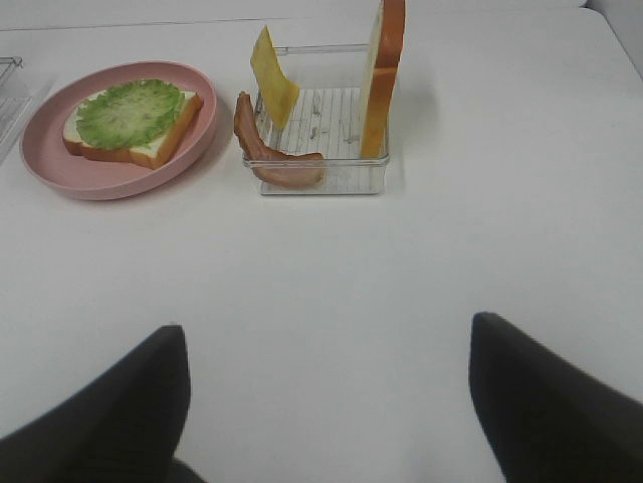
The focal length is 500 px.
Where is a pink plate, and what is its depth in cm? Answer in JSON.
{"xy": [81, 178], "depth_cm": 50.4}
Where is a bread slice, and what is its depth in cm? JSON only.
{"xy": [151, 156], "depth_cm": 49.0}
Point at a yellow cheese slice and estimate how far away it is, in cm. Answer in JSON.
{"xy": [279, 95], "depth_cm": 54.3}
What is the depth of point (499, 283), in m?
0.402
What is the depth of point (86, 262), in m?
0.444
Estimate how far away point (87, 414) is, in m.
0.078
